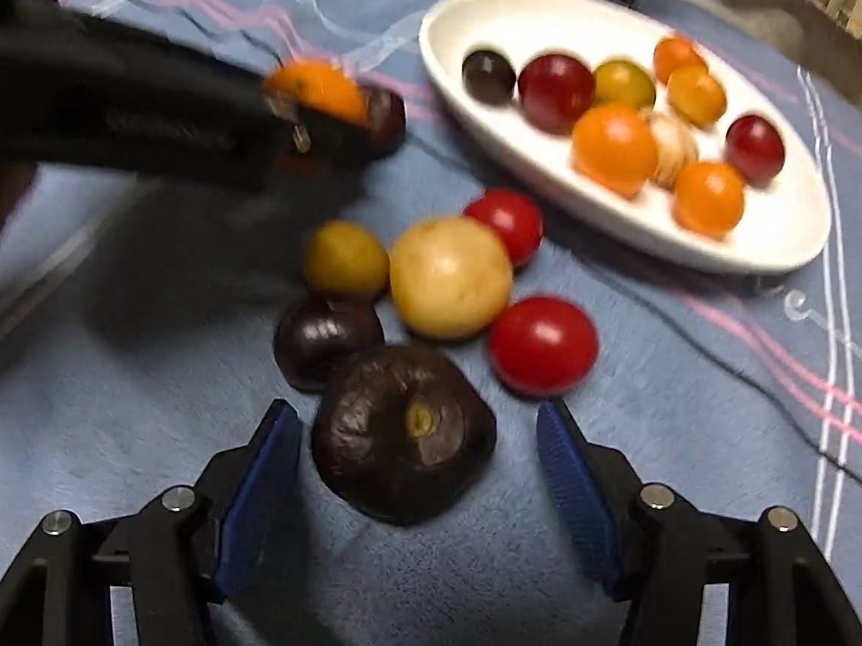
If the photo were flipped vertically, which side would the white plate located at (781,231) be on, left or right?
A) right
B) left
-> A
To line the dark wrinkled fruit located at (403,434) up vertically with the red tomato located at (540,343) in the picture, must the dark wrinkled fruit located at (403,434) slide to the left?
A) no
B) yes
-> A
